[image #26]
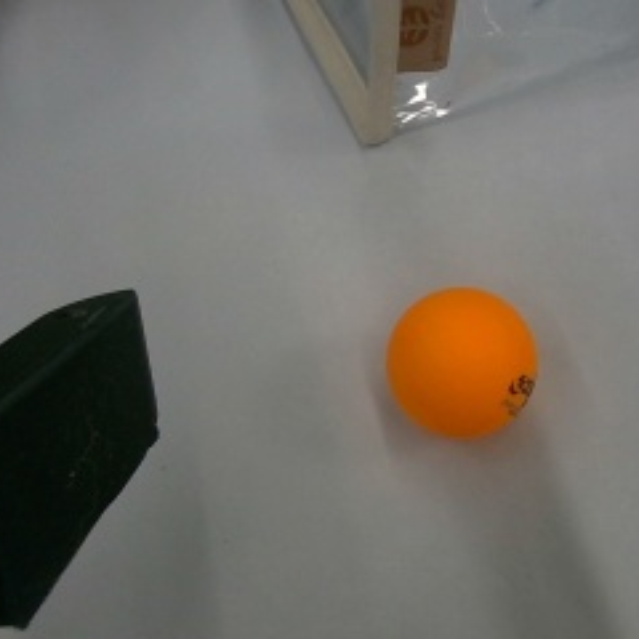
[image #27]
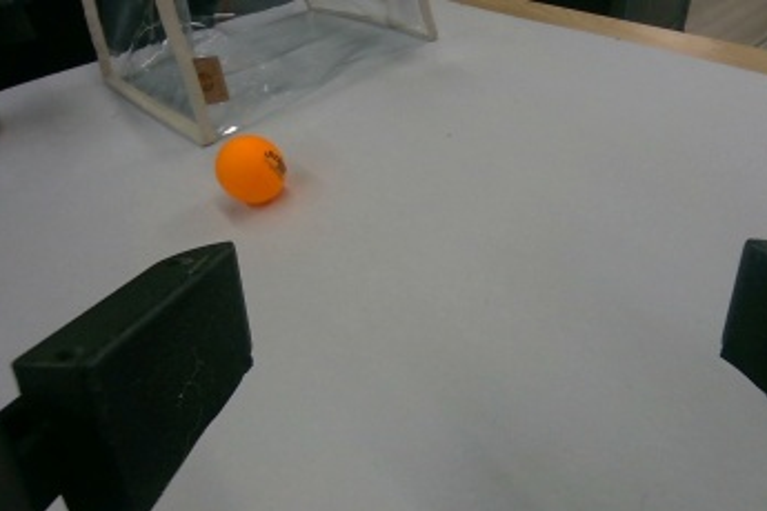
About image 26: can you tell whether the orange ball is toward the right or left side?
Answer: Right
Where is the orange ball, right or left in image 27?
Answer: Left
